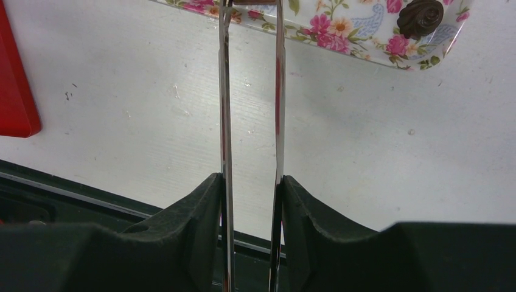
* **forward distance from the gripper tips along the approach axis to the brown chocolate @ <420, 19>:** 10.9 cm
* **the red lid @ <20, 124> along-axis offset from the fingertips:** 12.1 cm
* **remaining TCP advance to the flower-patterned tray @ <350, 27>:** 12.4 cm
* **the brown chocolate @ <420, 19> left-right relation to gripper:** Right
